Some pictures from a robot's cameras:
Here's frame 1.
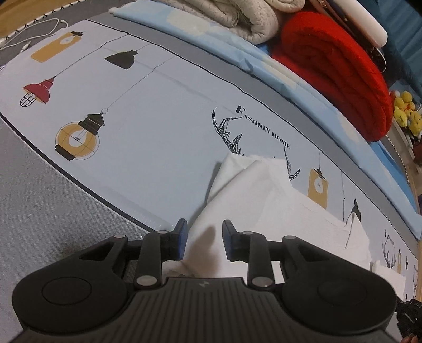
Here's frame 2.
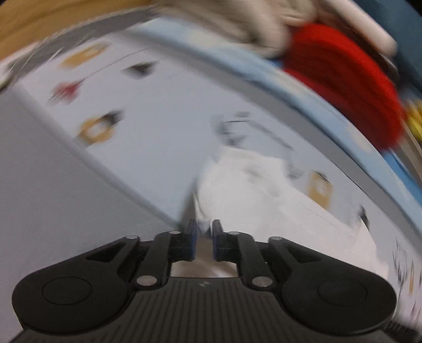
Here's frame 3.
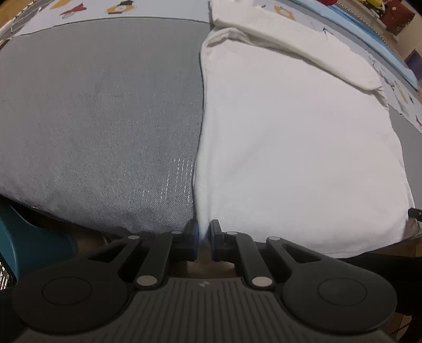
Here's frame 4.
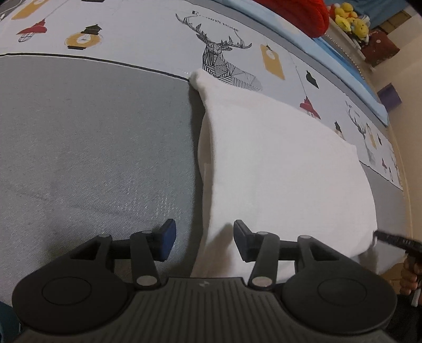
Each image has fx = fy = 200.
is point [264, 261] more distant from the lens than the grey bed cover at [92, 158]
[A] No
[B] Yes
[A]
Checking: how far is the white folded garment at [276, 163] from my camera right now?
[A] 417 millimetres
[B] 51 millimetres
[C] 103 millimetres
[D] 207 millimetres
[D]
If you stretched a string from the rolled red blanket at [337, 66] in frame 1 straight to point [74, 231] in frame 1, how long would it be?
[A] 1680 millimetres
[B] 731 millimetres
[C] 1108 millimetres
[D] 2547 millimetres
[B]
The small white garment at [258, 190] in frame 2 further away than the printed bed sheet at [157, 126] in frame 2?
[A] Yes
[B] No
[B]
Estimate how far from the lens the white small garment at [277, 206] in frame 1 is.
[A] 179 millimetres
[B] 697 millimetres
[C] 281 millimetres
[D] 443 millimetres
[C]
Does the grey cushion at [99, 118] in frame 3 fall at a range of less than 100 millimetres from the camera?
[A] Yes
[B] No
[B]
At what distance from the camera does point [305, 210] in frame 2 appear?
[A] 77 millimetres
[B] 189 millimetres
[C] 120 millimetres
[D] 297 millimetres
[D]
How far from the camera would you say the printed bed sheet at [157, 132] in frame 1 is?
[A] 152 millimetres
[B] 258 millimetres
[B]
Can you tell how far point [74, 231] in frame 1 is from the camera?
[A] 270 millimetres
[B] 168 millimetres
[B]
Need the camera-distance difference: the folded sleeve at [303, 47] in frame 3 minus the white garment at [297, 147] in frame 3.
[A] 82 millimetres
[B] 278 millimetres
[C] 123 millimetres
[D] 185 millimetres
[A]
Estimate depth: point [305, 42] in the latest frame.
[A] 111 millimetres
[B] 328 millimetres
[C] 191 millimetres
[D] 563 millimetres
[D]
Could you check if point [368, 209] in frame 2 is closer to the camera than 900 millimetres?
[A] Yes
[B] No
[A]
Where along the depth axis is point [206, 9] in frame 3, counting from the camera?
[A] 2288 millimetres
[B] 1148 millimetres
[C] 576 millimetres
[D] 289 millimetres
[D]
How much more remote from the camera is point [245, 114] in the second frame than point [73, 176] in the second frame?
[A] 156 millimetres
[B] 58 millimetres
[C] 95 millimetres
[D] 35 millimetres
[A]
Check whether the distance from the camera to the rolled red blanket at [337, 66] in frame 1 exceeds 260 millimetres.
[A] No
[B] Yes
[B]
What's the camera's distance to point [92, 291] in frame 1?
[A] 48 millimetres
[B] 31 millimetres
[A]
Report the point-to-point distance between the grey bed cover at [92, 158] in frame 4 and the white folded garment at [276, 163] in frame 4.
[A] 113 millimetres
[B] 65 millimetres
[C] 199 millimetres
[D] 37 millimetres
[C]
